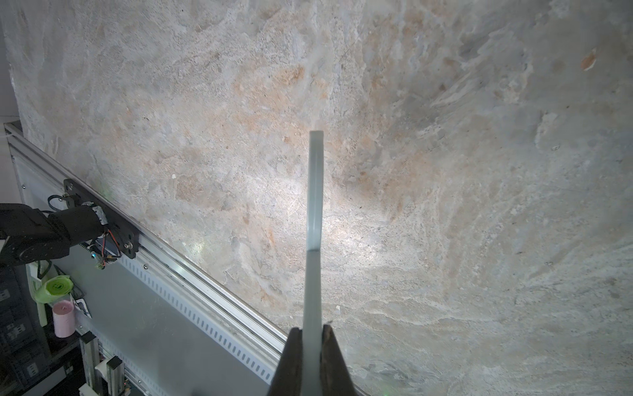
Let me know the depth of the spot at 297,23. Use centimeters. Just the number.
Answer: 21
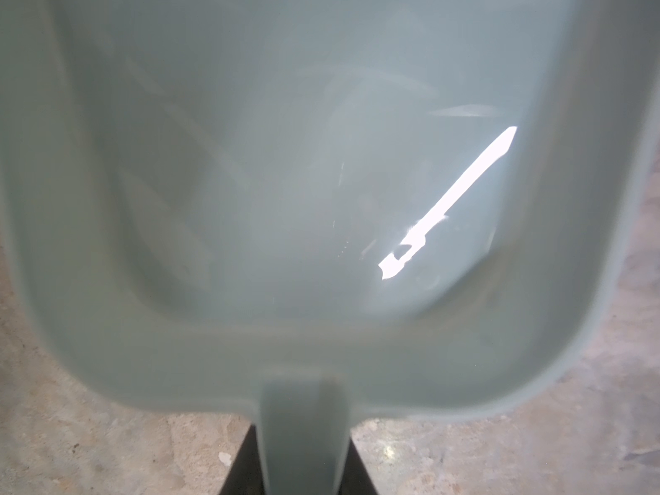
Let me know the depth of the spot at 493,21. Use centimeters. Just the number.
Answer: 7
